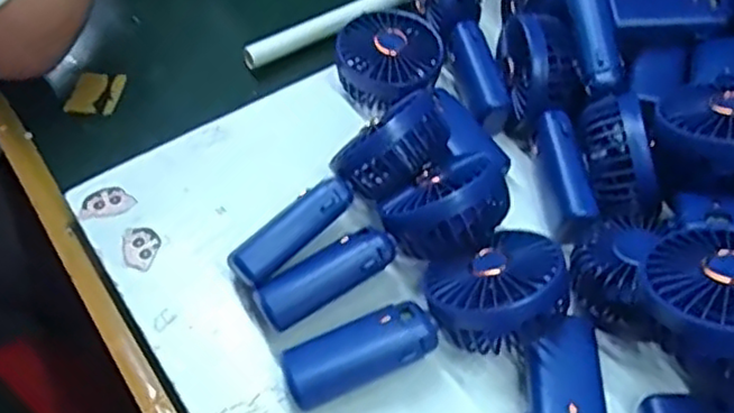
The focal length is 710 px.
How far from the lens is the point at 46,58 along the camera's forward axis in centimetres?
59.2

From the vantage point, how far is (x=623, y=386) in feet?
1.449

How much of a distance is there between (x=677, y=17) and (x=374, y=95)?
0.804ft

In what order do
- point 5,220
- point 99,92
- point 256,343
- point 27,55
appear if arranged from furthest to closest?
point 5,220
point 99,92
point 27,55
point 256,343

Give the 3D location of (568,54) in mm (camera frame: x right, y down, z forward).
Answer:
(155, -117, 544)

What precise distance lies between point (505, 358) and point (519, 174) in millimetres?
163

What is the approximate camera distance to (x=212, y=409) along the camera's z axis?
43.1cm

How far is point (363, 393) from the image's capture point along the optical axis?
1.446 feet

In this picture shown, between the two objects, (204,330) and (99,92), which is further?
(99,92)

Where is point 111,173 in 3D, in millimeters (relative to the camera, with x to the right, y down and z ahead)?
(-199, -26, 551)

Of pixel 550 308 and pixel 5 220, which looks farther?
pixel 5 220

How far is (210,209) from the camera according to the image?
1.749 feet

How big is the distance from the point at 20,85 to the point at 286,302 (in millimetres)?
387

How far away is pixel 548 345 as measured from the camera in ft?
1.447

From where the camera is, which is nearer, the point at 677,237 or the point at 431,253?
the point at 677,237

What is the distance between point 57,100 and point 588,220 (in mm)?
481

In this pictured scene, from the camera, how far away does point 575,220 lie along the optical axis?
1.593 ft

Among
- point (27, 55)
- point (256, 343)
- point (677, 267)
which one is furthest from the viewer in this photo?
point (27, 55)

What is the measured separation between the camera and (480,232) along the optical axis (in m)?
0.452

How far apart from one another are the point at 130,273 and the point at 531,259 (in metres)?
0.272

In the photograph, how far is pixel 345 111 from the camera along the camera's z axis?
1.985 ft

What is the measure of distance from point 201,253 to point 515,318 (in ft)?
0.757

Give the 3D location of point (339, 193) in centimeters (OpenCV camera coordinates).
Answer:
(-1.8, -0.9, 47.6)
